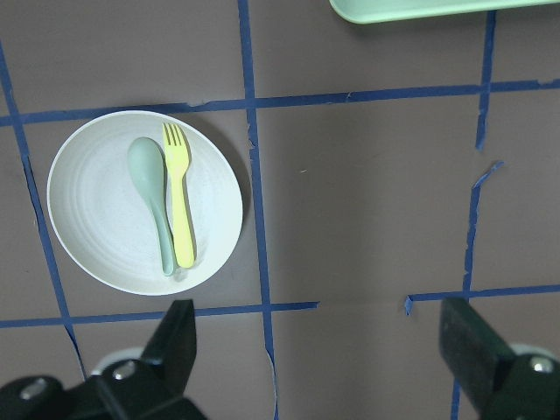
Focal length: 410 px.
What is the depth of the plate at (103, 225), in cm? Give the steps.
True span ≈ 20.1 cm
Edges: (47, 203), (241, 203)
Span in pixels = 241 - 47 = 194 px
Distance from the camera = focal length * true span / span in pixels = 410 * 20.1 / 194 = 42.5 cm
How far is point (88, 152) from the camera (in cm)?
42.6
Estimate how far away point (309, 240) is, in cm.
46.3
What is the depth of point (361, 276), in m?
0.477
